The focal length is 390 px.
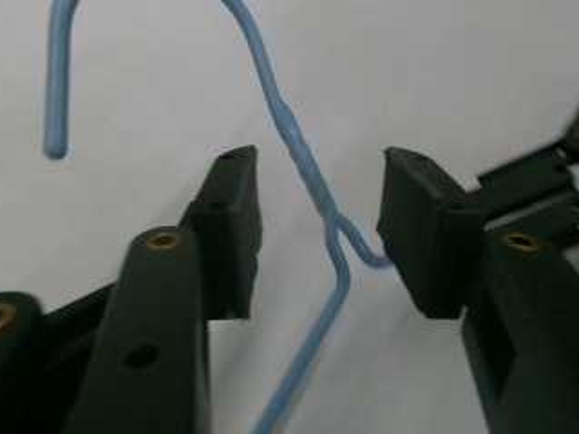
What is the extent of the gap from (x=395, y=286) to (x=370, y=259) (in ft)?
0.051

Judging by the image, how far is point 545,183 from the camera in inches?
4.49

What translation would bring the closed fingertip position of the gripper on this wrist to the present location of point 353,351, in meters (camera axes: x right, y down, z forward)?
(0.018, 0.057, 0.045)

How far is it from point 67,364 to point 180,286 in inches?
0.95

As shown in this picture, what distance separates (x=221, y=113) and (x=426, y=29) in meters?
0.149

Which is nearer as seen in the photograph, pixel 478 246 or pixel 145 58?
pixel 478 246

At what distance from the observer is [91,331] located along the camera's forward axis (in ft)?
0.249

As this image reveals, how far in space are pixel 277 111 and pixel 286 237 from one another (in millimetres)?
66

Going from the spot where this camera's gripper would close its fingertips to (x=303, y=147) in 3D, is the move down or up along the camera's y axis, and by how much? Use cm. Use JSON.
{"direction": "up", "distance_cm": 2.8}

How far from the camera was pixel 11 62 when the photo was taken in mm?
175

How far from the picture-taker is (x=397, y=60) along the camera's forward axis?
227 mm

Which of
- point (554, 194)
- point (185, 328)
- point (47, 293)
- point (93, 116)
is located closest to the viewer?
point (185, 328)

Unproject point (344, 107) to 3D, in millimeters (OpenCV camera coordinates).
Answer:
(29, -57, 204)

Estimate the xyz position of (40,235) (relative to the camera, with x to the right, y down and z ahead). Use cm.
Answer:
(-9.2, 0.7, 14.7)

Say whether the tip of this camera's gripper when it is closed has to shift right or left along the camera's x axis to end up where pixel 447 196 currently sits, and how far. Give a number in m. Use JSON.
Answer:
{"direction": "right", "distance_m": 0.027}

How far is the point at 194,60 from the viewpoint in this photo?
196 millimetres

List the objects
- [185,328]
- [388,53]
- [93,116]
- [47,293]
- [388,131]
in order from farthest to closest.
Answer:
[388,53]
[388,131]
[93,116]
[47,293]
[185,328]

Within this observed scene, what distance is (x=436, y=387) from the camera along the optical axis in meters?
0.153

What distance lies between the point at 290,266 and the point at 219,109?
0.272 feet

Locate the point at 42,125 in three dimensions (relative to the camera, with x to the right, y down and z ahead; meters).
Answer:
(-0.103, -0.038, 0.165)

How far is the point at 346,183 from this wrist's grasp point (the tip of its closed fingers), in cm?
8.0

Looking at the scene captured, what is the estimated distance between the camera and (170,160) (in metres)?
0.171

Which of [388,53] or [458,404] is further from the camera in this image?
[388,53]

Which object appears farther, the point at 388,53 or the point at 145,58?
the point at 388,53

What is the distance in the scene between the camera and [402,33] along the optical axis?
0.238m

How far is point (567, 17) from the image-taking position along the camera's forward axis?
287 mm

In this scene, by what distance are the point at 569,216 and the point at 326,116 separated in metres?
0.120
